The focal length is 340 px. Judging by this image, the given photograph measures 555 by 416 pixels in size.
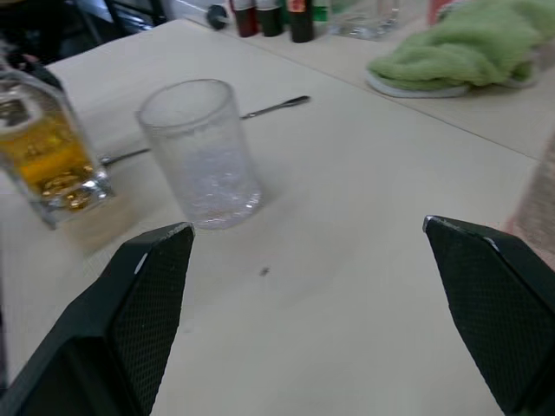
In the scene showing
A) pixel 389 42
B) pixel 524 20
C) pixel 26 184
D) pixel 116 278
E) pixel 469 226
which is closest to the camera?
pixel 116 278

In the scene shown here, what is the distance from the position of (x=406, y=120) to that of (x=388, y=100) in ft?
0.147

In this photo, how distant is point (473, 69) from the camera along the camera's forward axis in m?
0.324

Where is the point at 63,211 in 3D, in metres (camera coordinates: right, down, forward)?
(-0.156, 0.005, 0.246)

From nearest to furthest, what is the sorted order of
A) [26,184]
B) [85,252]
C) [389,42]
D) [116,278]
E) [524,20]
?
1. [116,278]
2. [26,184]
3. [85,252]
4. [524,20]
5. [389,42]

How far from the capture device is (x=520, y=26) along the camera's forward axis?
12.37 inches

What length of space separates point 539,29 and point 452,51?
0.282 feet

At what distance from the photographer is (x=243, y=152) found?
0.253 m

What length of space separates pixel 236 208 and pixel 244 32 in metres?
0.429

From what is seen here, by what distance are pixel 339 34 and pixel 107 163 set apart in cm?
39.1

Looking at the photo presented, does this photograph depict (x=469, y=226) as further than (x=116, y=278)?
Yes

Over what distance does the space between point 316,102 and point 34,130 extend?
0.897ft

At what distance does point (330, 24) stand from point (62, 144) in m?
0.448

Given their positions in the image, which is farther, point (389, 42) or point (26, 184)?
point (389, 42)

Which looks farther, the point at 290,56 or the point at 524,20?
the point at 290,56

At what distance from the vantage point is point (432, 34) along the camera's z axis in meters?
0.356

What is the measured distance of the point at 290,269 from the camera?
233 millimetres

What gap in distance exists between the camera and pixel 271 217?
27.2 cm

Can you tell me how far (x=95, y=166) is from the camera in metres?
0.250

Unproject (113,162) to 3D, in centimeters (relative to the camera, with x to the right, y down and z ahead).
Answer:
(-17.3, -4.5, 35.7)

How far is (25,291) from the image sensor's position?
253 mm

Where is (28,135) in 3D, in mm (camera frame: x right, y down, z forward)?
(-162, -45, 218)

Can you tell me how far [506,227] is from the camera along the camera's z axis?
200mm
